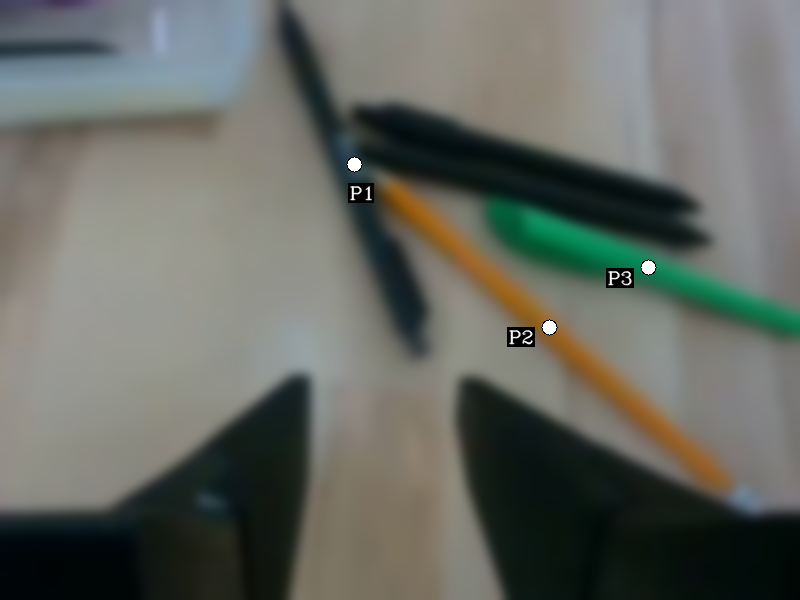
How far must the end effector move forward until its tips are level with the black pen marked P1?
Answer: 0.097 metres
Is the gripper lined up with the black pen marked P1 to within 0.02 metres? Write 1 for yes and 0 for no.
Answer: 0
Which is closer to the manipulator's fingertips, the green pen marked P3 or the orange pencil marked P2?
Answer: the orange pencil
